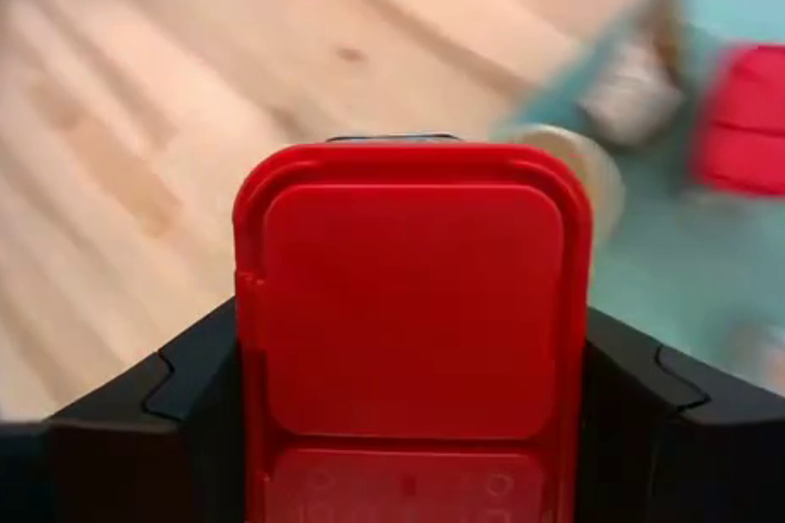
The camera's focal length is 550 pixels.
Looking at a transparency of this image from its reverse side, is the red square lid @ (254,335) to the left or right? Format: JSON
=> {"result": "right"}
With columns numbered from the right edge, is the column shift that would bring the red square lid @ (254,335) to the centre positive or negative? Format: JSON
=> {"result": "negative"}
